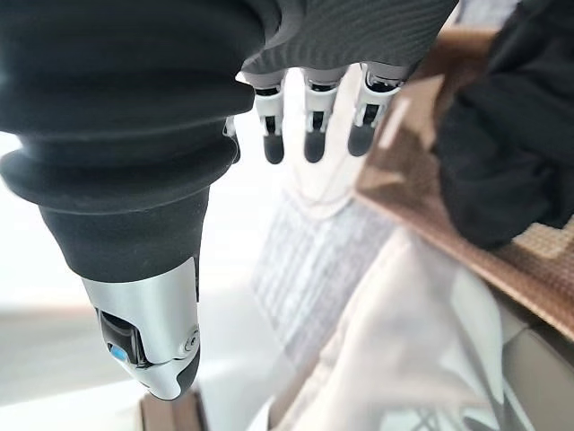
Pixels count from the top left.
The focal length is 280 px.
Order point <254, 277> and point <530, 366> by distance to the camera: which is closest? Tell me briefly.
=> It's point <530, 366>.
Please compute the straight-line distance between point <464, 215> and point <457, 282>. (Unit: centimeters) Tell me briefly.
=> About 10 cm.
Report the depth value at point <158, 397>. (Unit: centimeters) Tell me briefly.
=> Maybe 8 cm.
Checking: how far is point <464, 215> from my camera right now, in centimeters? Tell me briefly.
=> It's about 41 cm away.
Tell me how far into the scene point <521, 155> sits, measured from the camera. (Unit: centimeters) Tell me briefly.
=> 34 cm, roughly.
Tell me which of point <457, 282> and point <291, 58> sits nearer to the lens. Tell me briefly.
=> Pretty sure it's point <291, 58>.
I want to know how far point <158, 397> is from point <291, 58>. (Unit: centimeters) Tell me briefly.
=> About 11 cm.
